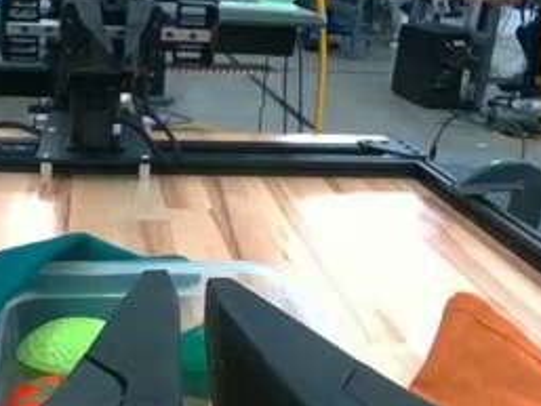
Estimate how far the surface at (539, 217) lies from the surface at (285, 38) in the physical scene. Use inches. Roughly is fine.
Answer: Around 19 inches, point to point.
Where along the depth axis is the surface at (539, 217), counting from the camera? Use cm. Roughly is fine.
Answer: I'd estimate 78 centimetres.
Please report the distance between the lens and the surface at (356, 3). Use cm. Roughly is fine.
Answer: It's 555 centimetres away.
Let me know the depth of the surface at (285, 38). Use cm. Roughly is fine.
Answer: Close to 109 centimetres.
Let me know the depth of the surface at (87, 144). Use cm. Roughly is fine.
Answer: It's 75 centimetres away.
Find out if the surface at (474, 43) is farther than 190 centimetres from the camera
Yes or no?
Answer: yes
